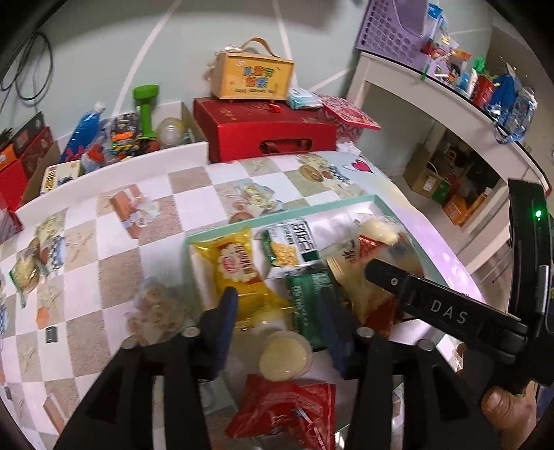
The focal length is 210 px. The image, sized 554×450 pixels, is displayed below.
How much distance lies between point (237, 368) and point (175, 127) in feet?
1.333

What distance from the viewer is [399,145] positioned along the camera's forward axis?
3.933 ft

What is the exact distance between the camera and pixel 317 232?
0.276 m

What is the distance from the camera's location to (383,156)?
122.0 cm

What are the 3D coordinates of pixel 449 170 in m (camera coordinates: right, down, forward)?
(1.483, -0.579, 1.300)

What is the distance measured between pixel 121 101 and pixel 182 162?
35.3 centimetres

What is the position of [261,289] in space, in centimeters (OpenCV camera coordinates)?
(-1.2, 4.1, 16.8)

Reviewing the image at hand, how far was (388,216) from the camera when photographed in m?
0.300

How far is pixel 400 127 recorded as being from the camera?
3.473 ft

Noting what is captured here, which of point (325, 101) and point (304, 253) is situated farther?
point (325, 101)

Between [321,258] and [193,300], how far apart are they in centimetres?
14.5

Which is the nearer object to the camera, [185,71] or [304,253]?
[304,253]

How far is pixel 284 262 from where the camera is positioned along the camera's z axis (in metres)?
0.214

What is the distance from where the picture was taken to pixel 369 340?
0.068m

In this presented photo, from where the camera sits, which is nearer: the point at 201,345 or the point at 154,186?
the point at 201,345

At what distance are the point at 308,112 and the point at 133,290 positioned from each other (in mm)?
581

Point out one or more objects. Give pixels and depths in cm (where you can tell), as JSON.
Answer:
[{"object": "pale jelly cup", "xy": [284, 357]}, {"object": "green-white packet", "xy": [290, 242], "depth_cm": 22.8}, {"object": "teal-rimmed white tray", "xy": [331, 225], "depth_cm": 28.8}, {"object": "yellow packet", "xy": [238, 270], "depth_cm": 17.4}, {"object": "red packet", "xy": [288, 408], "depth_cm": 10.9}, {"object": "red gift box", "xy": [270, 135], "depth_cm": 42.7}]

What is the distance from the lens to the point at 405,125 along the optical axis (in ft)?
3.461
